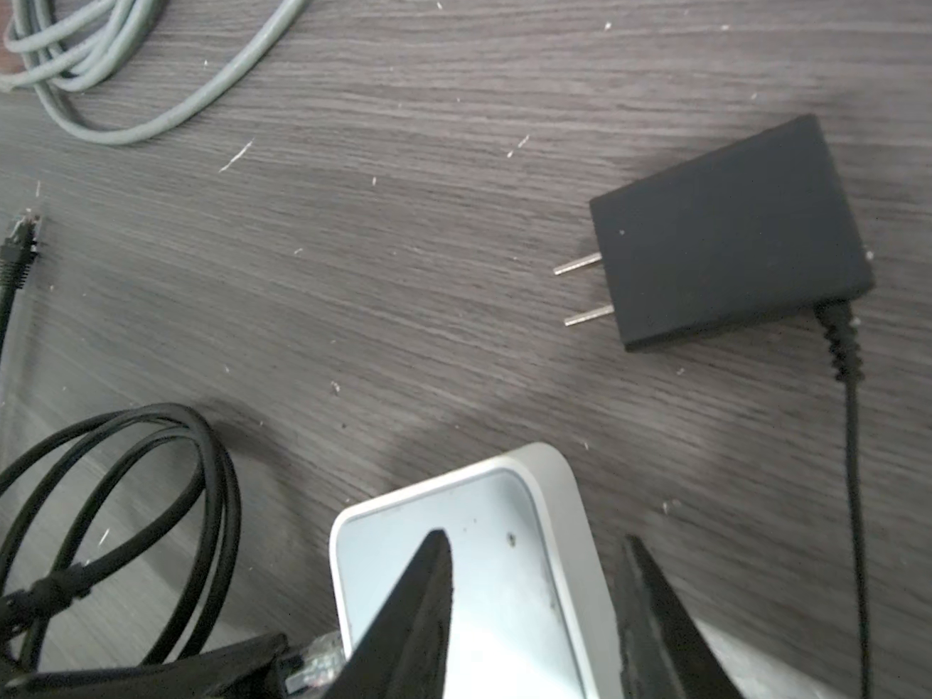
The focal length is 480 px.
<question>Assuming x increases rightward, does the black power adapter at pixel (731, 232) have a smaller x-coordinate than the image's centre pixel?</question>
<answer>no</answer>
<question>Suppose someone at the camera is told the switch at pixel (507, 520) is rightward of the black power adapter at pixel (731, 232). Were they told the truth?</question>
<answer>no</answer>
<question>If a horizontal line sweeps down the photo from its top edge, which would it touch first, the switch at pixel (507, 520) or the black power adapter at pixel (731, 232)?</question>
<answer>the black power adapter</answer>
